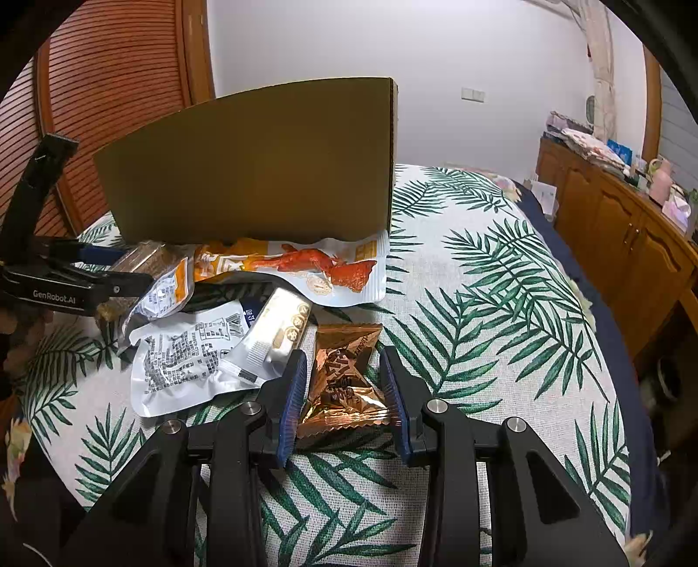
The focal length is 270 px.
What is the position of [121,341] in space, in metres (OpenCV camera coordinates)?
(-0.157, 0.037, 0.142)

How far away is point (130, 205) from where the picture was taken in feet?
0.674

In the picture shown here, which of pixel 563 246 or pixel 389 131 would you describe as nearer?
pixel 389 131

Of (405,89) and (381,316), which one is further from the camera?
(405,89)

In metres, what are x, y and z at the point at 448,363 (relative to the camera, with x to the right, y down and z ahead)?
(0.055, 0.038, 0.127)

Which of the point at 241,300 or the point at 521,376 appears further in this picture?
the point at 241,300

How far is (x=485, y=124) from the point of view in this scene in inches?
58.02

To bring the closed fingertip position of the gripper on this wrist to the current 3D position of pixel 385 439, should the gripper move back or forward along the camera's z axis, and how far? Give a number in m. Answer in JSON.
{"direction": "back", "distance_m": 0.029}

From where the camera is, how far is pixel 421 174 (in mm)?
345

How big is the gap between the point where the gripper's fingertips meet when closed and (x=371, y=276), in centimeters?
4.8

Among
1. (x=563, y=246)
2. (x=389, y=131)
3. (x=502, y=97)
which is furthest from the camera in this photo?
(x=502, y=97)

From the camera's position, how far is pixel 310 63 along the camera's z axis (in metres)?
1.415

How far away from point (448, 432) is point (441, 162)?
6.932 feet

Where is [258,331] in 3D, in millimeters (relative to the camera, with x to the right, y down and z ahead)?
(-41, 21, 127)

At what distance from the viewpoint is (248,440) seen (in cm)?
6.5

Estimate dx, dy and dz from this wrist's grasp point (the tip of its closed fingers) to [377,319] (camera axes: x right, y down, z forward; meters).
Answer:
(0.019, -0.019, 0.023)

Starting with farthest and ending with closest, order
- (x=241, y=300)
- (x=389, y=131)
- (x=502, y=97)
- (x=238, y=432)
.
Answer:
(x=502, y=97)
(x=241, y=300)
(x=389, y=131)
(x=238, y=432)

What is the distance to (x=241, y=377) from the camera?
0.113m

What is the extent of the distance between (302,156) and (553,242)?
912 millimetres

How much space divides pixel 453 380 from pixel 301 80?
213.6cm

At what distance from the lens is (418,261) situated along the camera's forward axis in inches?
7.52

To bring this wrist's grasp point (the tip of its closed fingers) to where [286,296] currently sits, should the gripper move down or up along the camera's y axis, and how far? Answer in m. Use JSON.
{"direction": "up", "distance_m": 0.032}

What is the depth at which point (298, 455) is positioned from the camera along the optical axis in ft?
0.316

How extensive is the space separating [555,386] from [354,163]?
0.177 m

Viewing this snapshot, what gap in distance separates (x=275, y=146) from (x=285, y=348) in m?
0.124

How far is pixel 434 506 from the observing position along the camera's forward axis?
0.142ft
